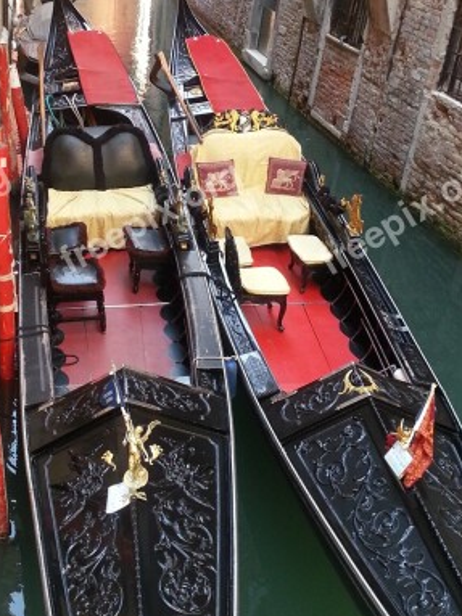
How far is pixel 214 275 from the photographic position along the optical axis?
3.91 m

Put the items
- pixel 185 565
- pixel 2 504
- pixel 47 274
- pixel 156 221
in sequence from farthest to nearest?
pixel 156 221 > pixel 47 274 > pixel 2 504 > pixel 185 565

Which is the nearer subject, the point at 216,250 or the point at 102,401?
the point at 102,401

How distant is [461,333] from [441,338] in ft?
0.54

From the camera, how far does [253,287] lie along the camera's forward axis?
3.80 m

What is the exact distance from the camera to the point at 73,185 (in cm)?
449

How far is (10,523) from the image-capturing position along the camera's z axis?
311 centimetres

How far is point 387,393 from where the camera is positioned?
10.1 feet

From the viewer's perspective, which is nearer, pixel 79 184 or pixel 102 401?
pixel 102 401

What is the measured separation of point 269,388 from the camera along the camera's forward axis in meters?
3.24

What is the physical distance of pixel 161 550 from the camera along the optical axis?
239 cm

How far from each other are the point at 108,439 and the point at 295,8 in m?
7.59

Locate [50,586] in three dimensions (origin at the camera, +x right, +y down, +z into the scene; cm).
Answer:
(-55, 84, 232)

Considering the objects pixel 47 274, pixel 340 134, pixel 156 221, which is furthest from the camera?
pixel 340 134

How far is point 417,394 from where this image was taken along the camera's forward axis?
10.5 feet

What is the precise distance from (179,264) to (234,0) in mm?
8795

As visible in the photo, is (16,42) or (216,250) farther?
(16,42)

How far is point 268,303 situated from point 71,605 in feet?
6.52

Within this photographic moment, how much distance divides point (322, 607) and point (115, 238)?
228 cm

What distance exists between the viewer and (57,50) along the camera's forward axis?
21.8 ft

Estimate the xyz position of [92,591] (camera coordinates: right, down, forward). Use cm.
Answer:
(-41, 84, 229)

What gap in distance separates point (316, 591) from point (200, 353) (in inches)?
41.5

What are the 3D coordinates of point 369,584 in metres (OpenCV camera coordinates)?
(0.45, 0.91, 2.59)
